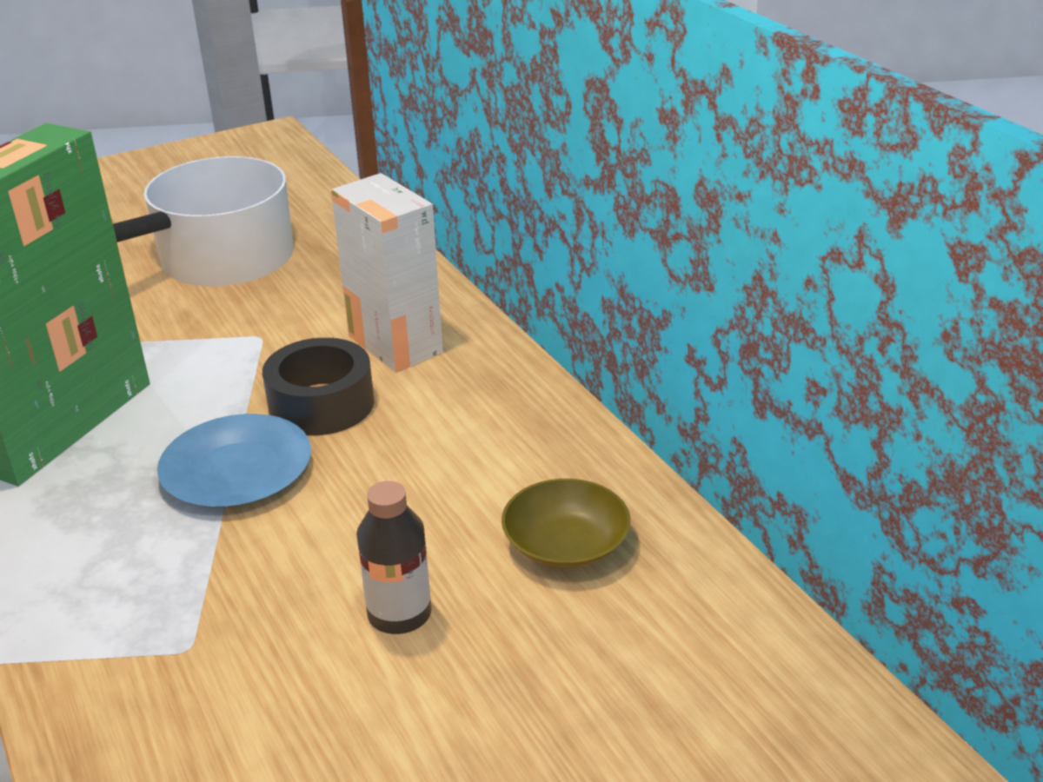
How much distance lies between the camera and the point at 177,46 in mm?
3682

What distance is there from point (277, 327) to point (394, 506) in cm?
52.1

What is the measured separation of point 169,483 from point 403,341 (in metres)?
0.293

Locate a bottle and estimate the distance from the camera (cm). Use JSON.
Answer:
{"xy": [394, 561], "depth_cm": 96.0}

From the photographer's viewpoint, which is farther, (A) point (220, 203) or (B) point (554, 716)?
(A) point (220, 203)

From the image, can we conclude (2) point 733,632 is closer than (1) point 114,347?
Yes

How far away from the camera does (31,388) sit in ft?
3.805

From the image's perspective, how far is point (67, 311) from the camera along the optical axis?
3.865ft

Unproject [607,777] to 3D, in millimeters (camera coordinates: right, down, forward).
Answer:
(62, 277, 883)

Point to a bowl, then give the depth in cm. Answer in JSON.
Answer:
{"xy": [566, 522], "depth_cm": 110.7}

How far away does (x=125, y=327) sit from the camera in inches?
49.51

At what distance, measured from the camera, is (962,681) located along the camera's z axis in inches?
43.48

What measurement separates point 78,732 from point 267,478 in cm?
31.2

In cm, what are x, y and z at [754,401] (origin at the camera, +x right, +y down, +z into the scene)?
(24.0, 1.1, 126.9)

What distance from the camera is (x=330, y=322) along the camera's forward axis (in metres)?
1.411

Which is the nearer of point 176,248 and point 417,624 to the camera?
point 417,624

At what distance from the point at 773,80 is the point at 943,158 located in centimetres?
20.5

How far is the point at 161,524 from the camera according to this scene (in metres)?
1.124

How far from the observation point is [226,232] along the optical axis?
1449 millimetres
